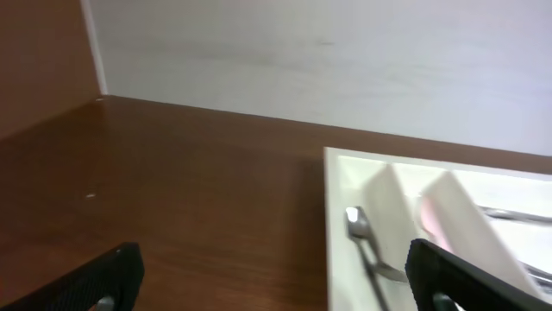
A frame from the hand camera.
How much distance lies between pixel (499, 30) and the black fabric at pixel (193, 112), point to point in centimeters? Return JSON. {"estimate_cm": null}
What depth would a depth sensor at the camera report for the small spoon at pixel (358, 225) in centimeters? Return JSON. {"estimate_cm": 33.9}
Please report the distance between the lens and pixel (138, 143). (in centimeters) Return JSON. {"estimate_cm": 50.0}
